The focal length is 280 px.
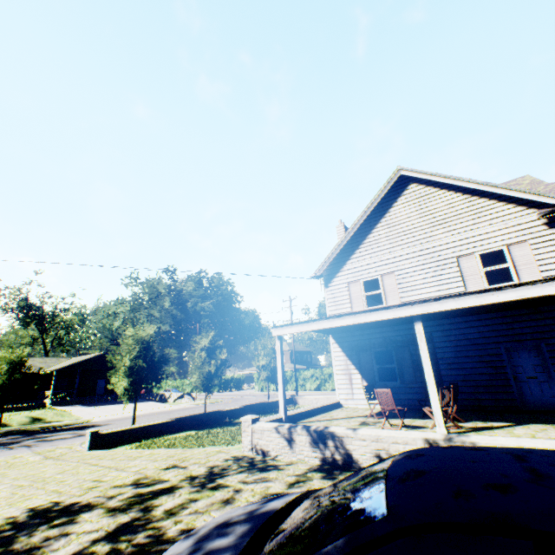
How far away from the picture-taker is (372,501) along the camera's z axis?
167 centimetres

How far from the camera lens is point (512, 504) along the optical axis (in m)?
1.33

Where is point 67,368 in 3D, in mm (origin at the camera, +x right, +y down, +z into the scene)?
(-26855, 11573, 35438)

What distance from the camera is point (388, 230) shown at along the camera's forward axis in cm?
1417

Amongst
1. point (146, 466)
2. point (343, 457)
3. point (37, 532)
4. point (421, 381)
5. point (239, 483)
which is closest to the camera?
point (37, 532)

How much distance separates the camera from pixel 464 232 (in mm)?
12148

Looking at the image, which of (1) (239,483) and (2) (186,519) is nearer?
(2) (186,519)

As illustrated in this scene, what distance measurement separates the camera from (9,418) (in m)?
26.0

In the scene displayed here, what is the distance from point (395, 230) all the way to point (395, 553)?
14235 millimetres

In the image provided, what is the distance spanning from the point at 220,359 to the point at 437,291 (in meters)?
17.4

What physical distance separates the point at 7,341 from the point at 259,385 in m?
73.7

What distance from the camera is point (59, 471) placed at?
928 cm

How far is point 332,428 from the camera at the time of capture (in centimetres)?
715

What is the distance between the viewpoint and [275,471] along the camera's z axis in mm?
6738

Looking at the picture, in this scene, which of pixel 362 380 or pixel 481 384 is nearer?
pixel 481 384

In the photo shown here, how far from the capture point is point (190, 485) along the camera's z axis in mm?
6188

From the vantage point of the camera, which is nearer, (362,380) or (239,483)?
(239,483)

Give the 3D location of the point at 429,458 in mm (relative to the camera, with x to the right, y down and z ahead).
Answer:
(1100, 1307, 2006)

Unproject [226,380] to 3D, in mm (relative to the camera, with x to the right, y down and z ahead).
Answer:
(-11066, 22415, 60531)

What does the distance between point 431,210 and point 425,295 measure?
161 inches

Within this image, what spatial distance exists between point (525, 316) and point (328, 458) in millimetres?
9171

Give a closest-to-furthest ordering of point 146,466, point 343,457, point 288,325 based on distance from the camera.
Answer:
point 343,457
point 146,466
point 288,325

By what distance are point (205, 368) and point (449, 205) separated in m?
21.3
